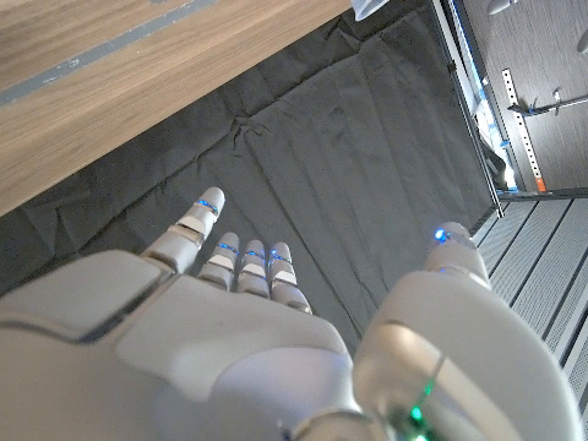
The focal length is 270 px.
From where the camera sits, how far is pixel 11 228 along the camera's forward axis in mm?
479

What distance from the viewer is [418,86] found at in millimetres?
846

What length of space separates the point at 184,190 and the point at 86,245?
7.75 inches

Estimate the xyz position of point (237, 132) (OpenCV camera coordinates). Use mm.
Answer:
(-128, -184, 628)

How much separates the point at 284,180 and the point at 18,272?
52.9 cm

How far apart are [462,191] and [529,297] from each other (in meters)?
0.867

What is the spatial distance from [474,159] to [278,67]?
2.677ft

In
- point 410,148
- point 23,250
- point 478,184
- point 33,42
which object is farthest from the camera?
point 478,184

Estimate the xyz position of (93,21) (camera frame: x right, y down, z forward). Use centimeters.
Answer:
(-14.4, -13.3, 20.7)

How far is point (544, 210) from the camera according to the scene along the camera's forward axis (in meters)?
1.708

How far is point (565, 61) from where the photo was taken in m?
1.349

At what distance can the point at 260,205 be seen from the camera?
2.218ft

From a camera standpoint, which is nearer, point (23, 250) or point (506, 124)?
point (23, 250)

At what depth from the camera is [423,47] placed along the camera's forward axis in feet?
2.736

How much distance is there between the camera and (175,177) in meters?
0.580

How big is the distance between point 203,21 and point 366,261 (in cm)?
72.7

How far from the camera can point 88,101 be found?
0.296 m

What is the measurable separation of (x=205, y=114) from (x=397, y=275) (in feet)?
2.431

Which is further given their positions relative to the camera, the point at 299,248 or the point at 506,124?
the point at 506,124

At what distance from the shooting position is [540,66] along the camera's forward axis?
4.698 feet

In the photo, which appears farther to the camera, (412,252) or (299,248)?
(412,252)

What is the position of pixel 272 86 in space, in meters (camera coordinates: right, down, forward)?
(-0.049, -0.295, 0.657)

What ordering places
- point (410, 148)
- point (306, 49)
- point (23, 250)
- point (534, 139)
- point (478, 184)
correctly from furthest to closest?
point (534, 139) > point (478, 184) > point (410, 148) > point (306, 49) > point (23, 250)
